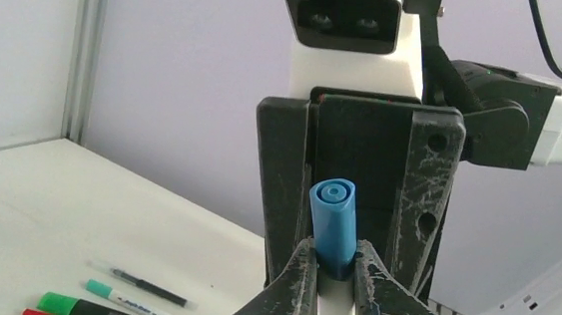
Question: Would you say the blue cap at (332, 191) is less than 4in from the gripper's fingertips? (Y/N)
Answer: Y

